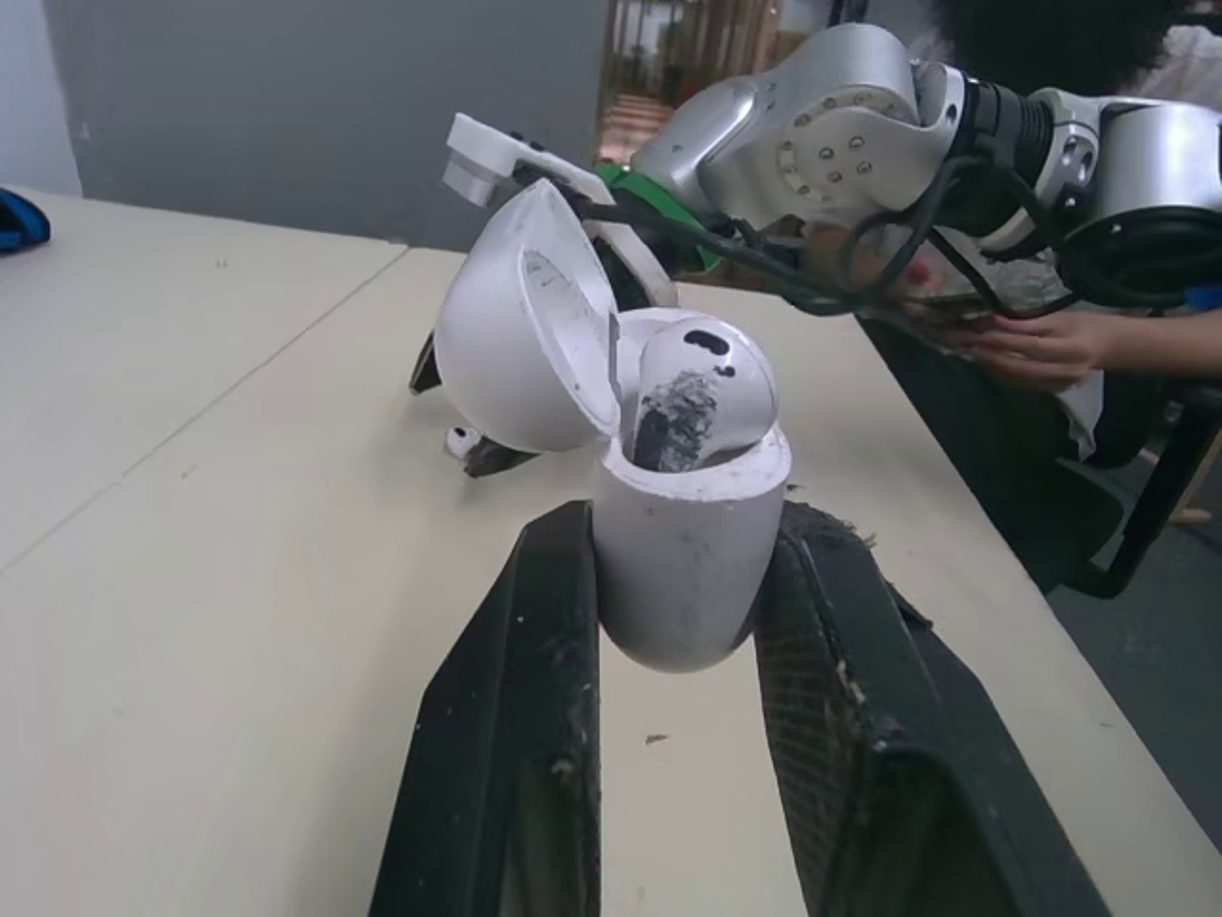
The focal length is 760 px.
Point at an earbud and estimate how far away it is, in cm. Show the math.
Pixel: (707, 402)
Edge pixels: (701, 466), (715, 319)
Size in the image = sqrt((715 - 701)**2 + (466 - 319)**2) = 148 px
Physical size ~ 1.5 cm
Distance from the camera = focal length * physical size / size in the image = 760 * 1.5 / 148 = 7.7 cm
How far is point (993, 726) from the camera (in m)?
0.061
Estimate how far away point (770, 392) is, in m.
0.074
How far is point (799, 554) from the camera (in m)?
0.074
